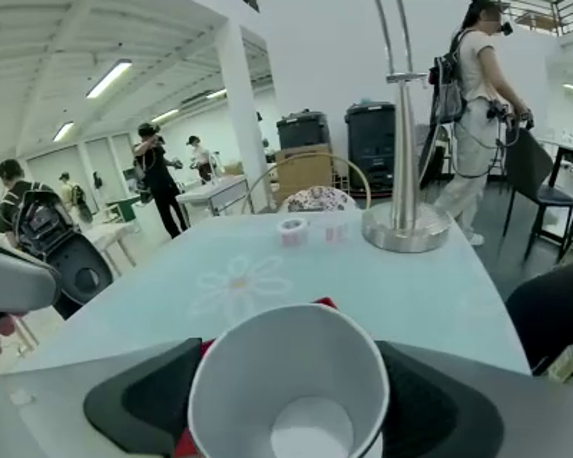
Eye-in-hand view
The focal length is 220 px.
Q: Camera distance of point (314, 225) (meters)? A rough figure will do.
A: about 0.44m
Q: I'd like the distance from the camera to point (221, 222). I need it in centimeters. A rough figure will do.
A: about 56cm
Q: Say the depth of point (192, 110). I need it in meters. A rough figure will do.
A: about 4.62m
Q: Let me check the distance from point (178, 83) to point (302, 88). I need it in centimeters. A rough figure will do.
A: about 289cm
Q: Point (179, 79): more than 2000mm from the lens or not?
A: yes
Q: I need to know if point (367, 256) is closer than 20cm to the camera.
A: no
